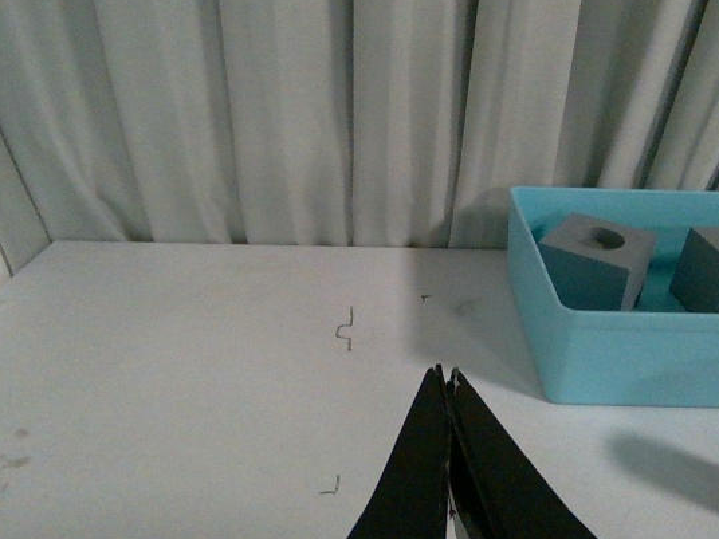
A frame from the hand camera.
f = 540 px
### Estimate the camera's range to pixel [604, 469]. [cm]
39.3 centimeters.

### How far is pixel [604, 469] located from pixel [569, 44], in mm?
397 millimeters.

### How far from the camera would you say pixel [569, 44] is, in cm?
52.0 centimeters.

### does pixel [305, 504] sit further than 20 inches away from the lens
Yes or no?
No.

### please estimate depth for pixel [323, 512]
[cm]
37.1 centimeters.

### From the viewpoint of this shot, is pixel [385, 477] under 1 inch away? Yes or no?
No.

